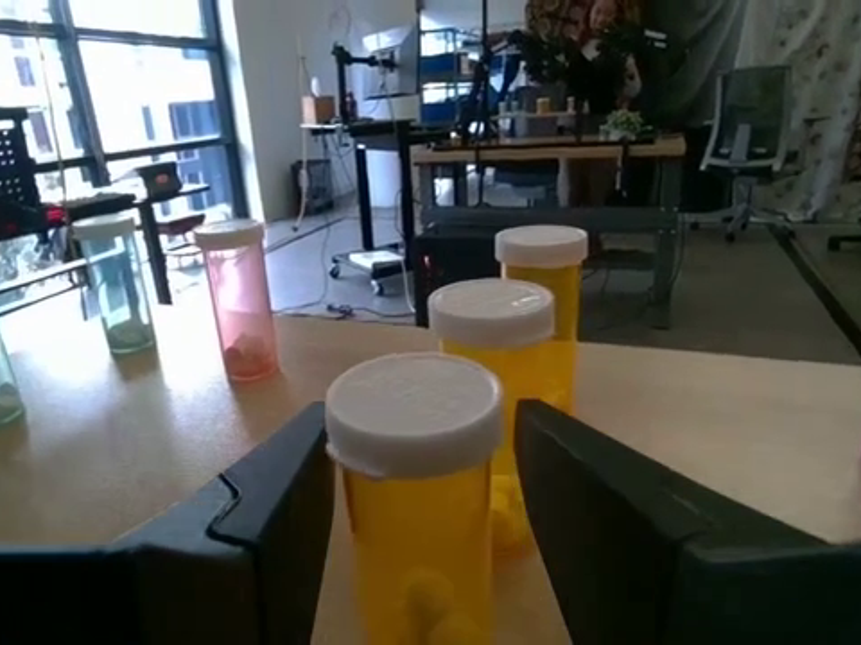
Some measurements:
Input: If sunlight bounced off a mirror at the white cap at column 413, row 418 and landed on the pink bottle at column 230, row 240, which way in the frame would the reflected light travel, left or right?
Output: Left.
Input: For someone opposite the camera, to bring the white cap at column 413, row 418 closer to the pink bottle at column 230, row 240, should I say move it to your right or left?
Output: Right.
